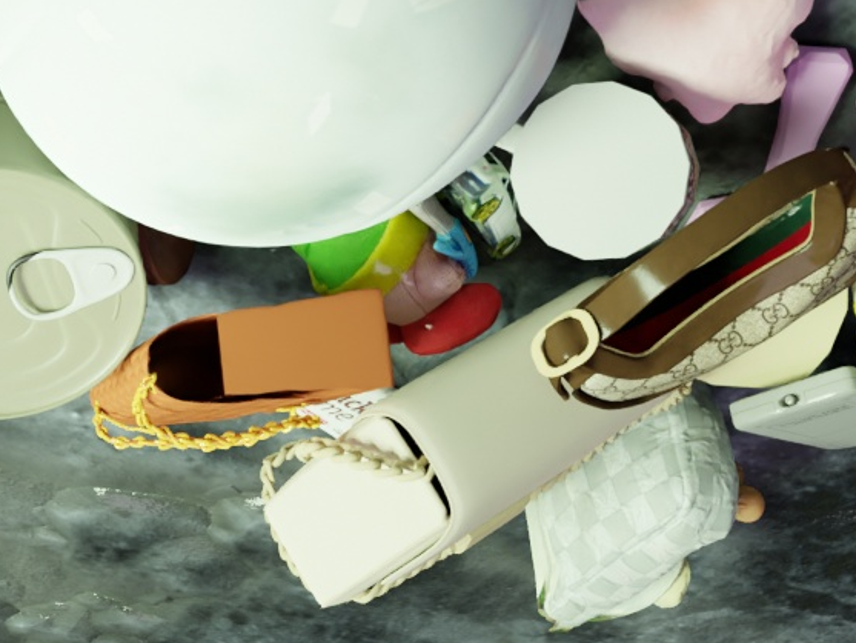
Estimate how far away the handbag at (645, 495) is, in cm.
86.7
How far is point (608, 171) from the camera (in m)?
0.600
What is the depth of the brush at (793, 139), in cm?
71.5
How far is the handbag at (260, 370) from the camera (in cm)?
67.7
